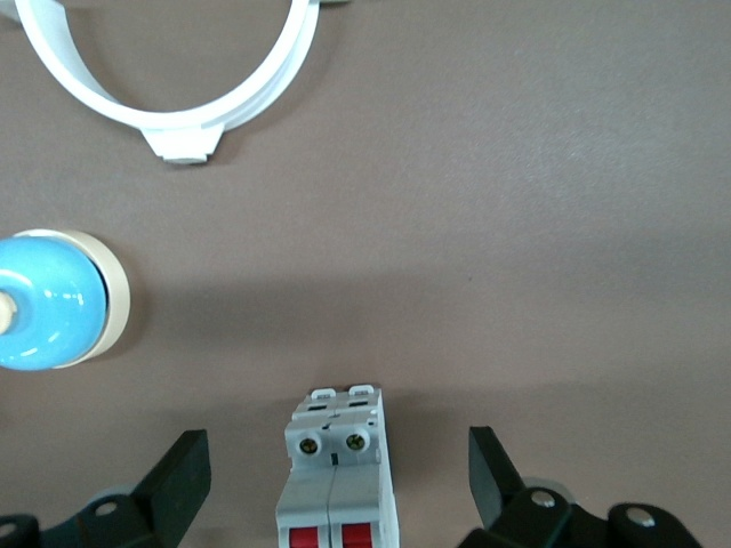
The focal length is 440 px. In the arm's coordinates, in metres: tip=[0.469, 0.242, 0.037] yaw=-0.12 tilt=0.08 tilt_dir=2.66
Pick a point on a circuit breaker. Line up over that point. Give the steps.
Circuit breaker: pixel (337, 485)
Going straight down, the gripper lands at: (339, 436)
Offset right in the image: about 0.000 m
Offset up in the image: about -0.012 m
Image right, in the arm's axes = (cos(yaw), sin(yaw)) = (cos(-0.12), sin(-0.12)) = (0.993, -0.120)
Image up, in the arm's axes = (-sin(yaw), cos(yaw)) = (0.120, 0.993)
Move = offset right * image right + offset up * image up = 0.000 * (0.993, -0.120) + (-0.012) * (0.120, 0.993) = (-0.001, -0.012) m
Goal = tip + move = (0.469, 0.242) + (-0.001, -0.012) = (0.468, 0.230) m
Length of the move = sqrt((-0.001)^2 + (-0.012)^2) = 0.012 m
Lined up to begin with (within 0.02 m)? 0.012 < 0.02, so yes
